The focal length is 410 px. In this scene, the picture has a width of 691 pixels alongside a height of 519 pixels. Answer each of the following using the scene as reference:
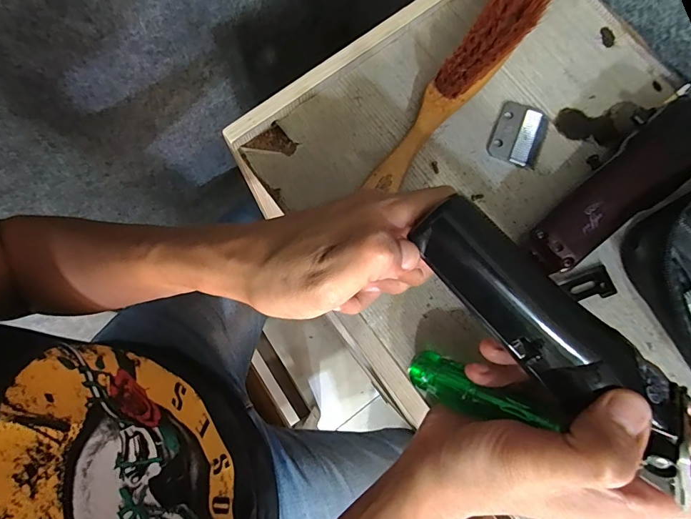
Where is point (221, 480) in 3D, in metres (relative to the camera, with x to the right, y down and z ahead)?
(-0.118, 0.209, 0.383)

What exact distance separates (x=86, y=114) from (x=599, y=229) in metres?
0.552

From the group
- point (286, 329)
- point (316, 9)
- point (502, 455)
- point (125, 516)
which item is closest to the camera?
point (502, 455)

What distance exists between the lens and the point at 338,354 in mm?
1170

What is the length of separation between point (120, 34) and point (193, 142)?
25.2 cm

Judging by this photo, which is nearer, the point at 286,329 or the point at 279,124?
the point at 279,124

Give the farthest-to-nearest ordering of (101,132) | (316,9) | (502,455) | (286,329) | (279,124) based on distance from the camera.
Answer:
(286,329)
(316,9)
(101,132)
(279,124)
(502,455)

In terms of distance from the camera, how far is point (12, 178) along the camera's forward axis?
489mm

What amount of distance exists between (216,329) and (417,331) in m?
0.381

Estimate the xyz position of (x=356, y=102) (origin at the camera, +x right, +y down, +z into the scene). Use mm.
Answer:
(8, -122, 323)

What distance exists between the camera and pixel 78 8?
0.385 meters

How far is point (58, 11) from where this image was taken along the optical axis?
37.6 centimetres

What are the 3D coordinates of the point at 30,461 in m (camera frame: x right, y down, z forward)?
(-0.167, 0.107, 0.207)

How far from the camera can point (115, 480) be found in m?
0.265

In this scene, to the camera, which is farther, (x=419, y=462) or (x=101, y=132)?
(x=101, y=132)

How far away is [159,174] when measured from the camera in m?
0.692

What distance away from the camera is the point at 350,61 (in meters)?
0.318

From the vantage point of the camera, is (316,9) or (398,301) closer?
(398,301)

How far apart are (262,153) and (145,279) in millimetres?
125

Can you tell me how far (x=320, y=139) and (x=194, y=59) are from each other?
328mm

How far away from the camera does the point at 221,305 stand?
0.600 metres

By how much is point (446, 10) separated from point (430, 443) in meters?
0.323

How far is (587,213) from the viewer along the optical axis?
271mm
